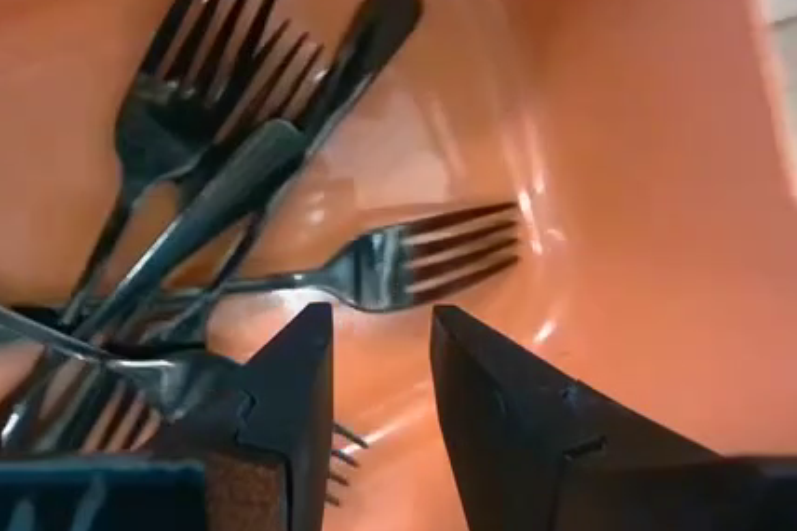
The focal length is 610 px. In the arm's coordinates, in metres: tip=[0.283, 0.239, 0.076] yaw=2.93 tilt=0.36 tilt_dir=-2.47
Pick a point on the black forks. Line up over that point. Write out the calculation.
Black forks: at (216, 183)
Where the gripper would land: (309, 272)
Error right in the image: about -0.026 m
Error up in the image: about 0.026 m
Image right, in the arm's axes = (cos(yaw), sin(yaw)) = (cos(2.93), sin(2.93)) = (-0.978, 0.210)
Image up, in the arm's axes = (-sin(yaw), cos(yaw)) = (-0.210, -0.978)
Move = error right * image right + error up * image up = -0.026 * (-0.978, 0.210) + 0.026 * (-0.210, -0.978) = (0.020, -0.031) m
Goal = tip + move = (0.283, 0.239) + (0.020, -0.031) = (0.303, 0.208) m
Length of the move = sqrt(0.020^2 + (-0.031)^2) = 0.037 m
Lined up before moving (within 0.02 m)? 0.037 >= 0.02, so no
